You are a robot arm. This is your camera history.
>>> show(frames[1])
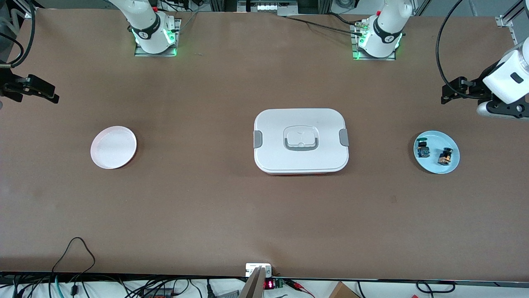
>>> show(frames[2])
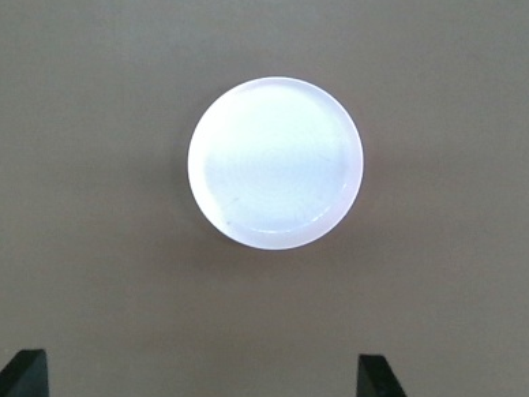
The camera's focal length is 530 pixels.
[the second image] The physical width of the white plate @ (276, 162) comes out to 18.5cm.
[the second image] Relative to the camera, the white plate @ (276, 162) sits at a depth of 56.8cm.
